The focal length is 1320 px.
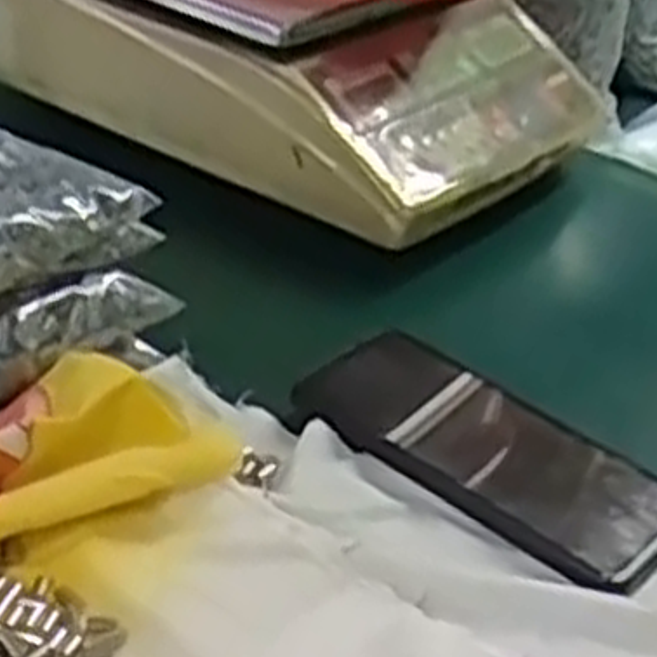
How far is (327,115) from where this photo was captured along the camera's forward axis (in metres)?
0.70

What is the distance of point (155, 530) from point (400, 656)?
100mm

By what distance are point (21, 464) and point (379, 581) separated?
5.39 inches

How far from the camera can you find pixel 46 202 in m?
0.51

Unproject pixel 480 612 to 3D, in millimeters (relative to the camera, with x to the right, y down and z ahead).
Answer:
(55, 103, 477)

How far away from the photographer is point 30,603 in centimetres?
44.5

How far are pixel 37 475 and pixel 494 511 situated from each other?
0.596ft

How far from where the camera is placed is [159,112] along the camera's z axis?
0.75 meters

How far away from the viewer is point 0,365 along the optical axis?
19.53 inches

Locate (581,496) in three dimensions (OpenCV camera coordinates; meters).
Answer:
(0.102, 0.068, 0.542)

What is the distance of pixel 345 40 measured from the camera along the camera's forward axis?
746 millimetres

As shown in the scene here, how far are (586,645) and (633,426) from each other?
0.24m

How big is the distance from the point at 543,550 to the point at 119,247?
21.2 centimetres

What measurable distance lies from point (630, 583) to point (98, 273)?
24.3cm

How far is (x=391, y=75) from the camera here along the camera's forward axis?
29.90 inches

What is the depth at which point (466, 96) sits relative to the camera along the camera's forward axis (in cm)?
79.8

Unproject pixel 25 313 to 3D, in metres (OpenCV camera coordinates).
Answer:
(-0.119, -0.006, 0.512)

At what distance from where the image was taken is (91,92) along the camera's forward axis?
77.6 centimetres
